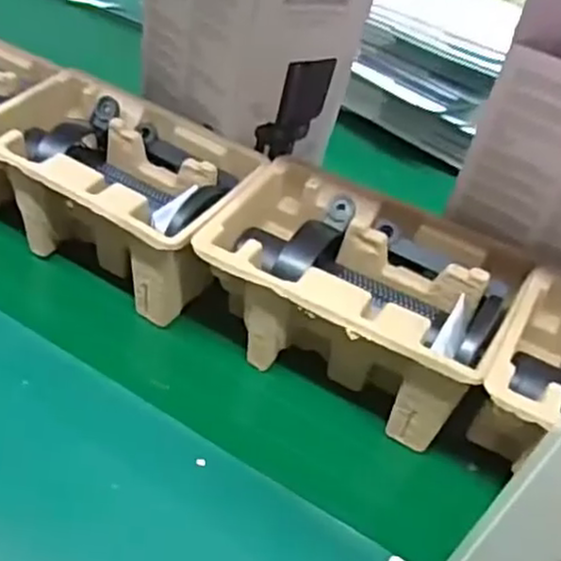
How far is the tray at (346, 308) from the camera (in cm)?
55.7
